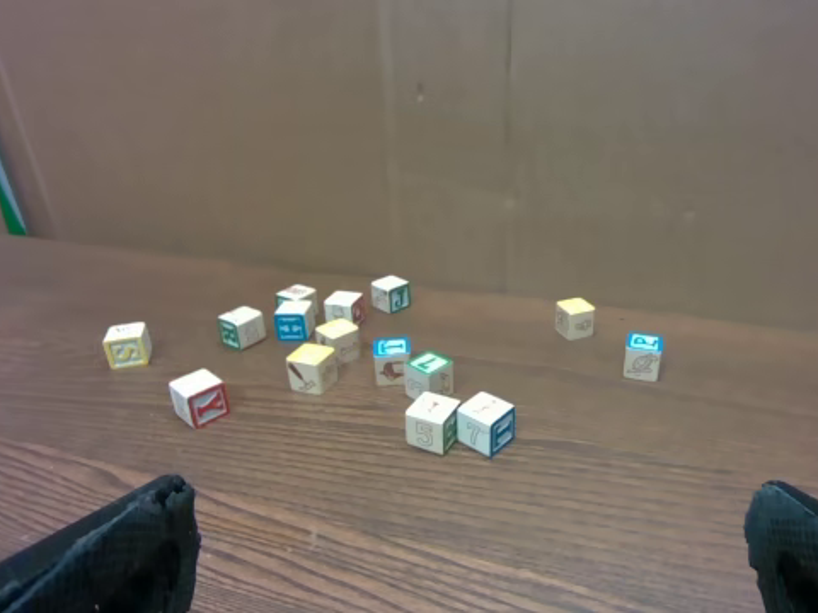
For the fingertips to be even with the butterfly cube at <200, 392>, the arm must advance 27.7 cm.
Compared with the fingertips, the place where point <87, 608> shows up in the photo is lower.
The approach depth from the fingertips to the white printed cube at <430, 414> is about 25.2 cm.
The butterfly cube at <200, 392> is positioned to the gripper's left.
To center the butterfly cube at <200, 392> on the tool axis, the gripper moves 21.7 cm to the left and 16.2 cm down.
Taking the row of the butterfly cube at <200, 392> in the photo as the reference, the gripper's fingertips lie below it.
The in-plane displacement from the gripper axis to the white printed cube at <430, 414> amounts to 4.0 cm to the left and 16.3 cm down.
